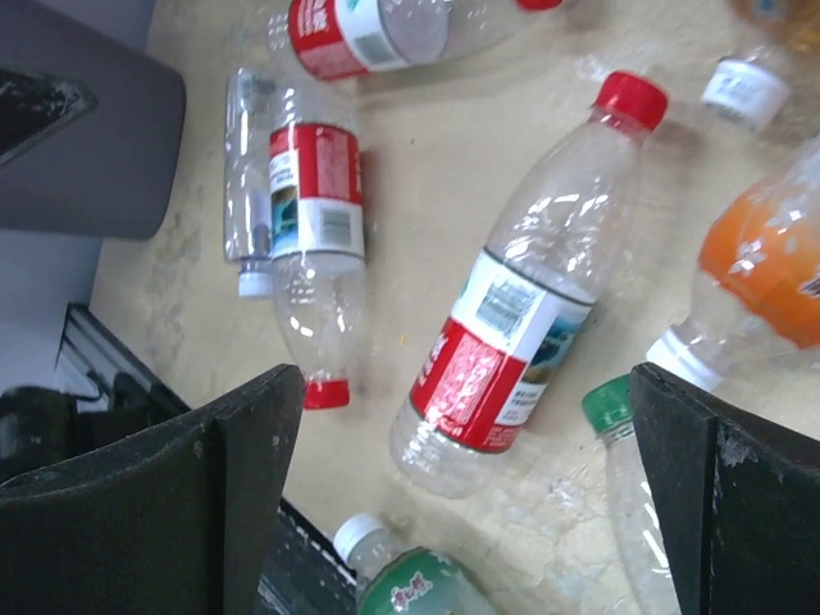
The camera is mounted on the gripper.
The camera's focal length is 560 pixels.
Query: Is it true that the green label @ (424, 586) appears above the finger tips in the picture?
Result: no
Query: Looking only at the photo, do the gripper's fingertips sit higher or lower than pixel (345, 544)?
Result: higher
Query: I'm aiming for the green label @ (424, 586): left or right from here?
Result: left
